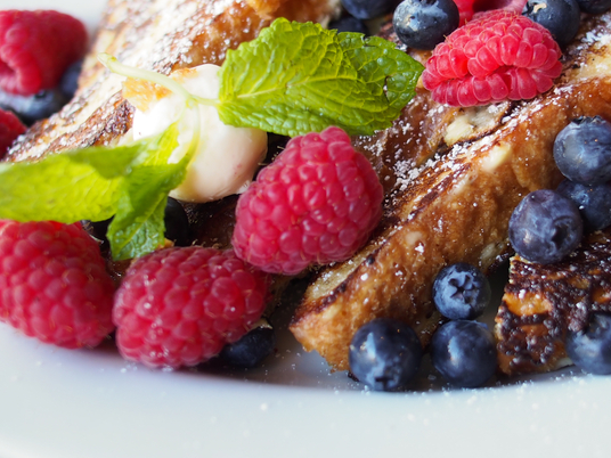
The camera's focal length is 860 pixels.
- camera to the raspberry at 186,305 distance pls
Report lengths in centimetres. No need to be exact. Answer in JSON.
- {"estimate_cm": 11}
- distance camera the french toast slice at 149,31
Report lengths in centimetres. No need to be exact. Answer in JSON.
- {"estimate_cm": 17}
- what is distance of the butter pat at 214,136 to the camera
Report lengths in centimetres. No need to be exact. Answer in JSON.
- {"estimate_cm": 13}
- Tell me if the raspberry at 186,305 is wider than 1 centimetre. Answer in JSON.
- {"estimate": true}
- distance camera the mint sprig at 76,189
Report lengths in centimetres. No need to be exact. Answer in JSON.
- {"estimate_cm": 12}
